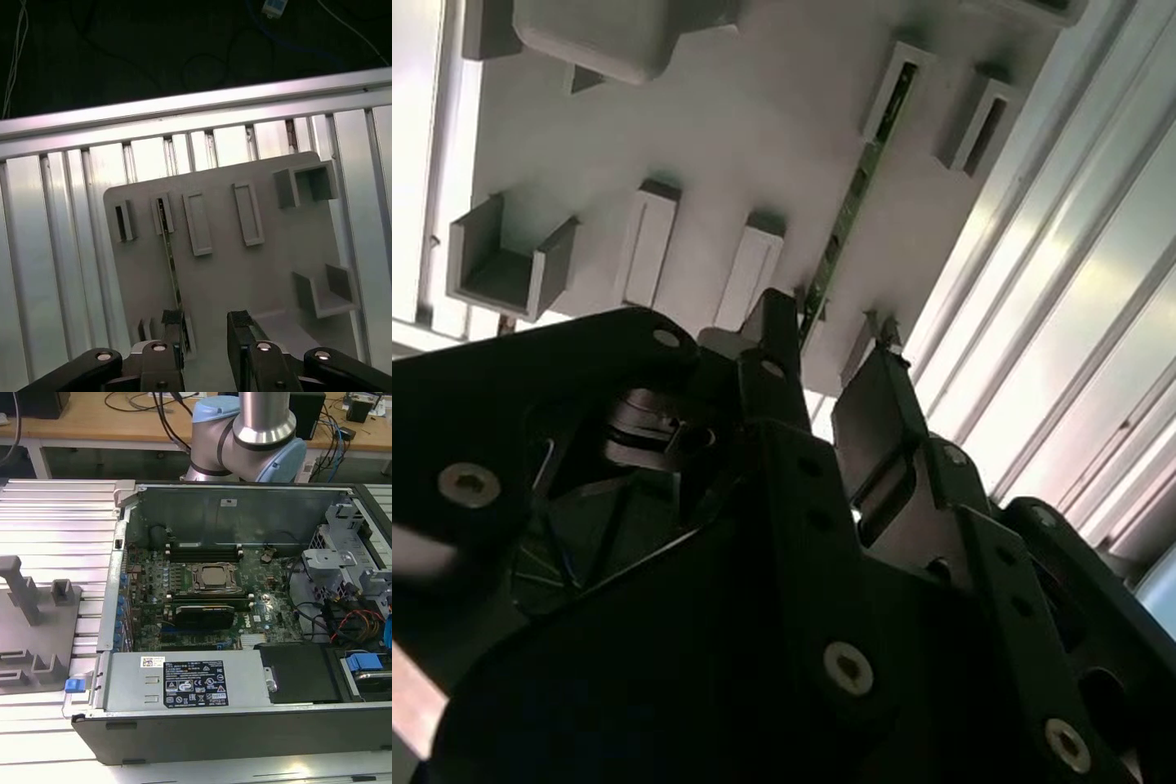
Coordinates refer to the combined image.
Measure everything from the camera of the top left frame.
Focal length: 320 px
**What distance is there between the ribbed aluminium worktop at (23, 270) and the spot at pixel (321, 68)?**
118.6 cm

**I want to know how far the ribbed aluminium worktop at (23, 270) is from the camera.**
29.8 cm

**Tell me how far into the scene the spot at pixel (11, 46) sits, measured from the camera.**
112.0 cm

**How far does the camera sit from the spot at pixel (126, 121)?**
31.5 cm

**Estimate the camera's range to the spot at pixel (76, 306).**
30.0 cm

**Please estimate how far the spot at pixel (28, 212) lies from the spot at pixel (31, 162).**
4.8 cm

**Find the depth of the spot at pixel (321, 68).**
116.7 cm

